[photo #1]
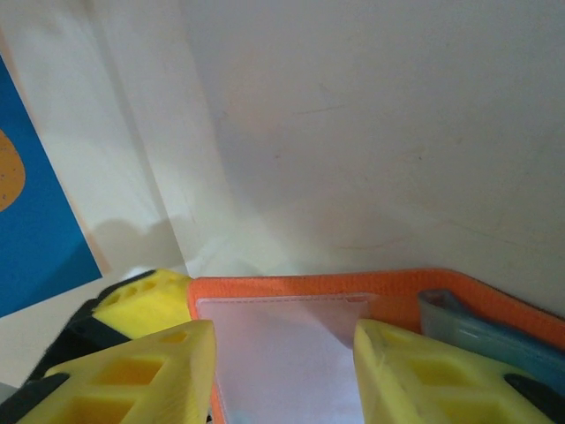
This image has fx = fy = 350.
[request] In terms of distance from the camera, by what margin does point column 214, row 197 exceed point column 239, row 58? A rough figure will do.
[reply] About 5 in.
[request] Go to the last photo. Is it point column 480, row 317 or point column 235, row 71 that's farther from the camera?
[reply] Point column 235, row 71.
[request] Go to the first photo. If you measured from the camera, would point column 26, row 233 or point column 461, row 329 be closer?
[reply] Point column 461, row 329.
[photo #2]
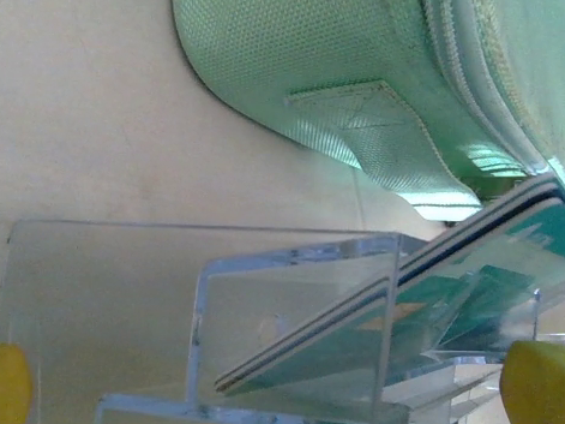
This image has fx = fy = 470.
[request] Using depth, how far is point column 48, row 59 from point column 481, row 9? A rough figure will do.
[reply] About 4 in.
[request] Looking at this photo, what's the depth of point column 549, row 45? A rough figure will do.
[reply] About 9 in.
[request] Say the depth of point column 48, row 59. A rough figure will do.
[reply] About 5 in.
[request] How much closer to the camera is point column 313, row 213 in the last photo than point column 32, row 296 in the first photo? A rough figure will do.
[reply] 12 in.
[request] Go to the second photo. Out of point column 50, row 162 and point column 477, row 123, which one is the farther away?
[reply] Point column 477, row 123.
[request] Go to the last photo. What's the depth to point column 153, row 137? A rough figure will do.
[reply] About 6 in.
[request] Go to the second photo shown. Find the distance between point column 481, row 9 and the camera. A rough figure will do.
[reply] About 4 in.
